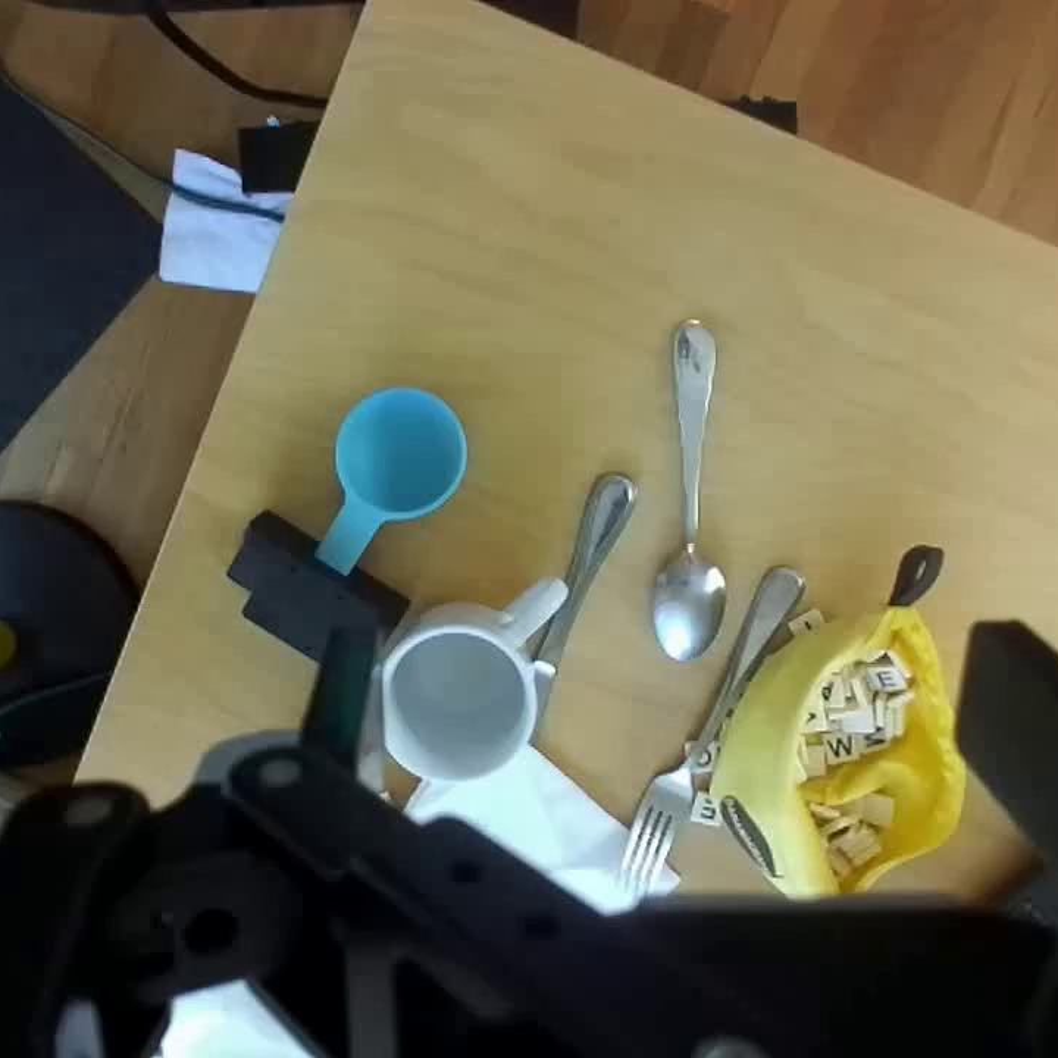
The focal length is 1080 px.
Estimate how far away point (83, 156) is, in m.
1.337
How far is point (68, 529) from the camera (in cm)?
138.1
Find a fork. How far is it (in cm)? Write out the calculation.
Pixel: (666, 798)
Edges: (622, 886), (794, 570)
Size in the image = √((794 - 622)² + (886 - 570)²) = 360 px
True size ≈ 21.1 cm
Distance = focal length × true size / size in the image = 1080 × 21.1 / 360 = 63.3 cm
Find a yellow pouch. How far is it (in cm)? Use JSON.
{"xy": [914, 769], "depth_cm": 60.9}
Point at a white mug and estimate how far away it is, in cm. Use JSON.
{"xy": [457, 670], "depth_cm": 59.0}
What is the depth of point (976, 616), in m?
0.620
